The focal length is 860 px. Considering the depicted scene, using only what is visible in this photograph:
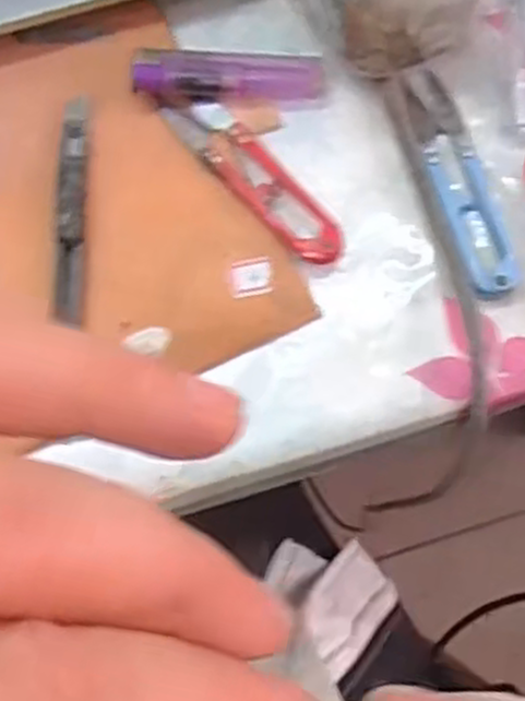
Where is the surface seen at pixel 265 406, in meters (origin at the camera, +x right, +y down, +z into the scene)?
(0.001, 0.021, 0.316)

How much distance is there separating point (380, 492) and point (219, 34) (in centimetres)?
67.6

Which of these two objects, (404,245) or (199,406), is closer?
(199,406)

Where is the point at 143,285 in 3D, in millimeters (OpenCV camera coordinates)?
(-45, -24, 329)

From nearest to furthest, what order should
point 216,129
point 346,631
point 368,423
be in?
point 368,423 → point 216,129 → point 346,631

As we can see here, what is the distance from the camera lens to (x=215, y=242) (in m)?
0.33

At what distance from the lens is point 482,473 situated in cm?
97.1

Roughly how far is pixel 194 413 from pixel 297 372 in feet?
0.68

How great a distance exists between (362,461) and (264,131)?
66.0 cm

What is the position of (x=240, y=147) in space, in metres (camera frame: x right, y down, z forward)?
(-0.008, -0.081, 0.345)

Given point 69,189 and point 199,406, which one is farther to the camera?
point 69,189

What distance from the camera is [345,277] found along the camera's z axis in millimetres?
332

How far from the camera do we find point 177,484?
309 mm

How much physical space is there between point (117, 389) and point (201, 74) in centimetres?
26.1

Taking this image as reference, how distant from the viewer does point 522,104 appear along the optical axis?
0.35 metres

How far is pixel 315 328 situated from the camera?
32.5cm

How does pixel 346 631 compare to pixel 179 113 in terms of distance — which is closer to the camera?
pixel 179 113

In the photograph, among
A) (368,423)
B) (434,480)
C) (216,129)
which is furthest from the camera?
(434,480)

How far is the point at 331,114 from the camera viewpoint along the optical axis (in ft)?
1.16

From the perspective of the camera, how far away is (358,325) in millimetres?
325

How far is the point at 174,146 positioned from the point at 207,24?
0.206 feet

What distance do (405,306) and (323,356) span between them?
3.8 centimetres

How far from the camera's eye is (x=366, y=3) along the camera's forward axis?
32.0cm
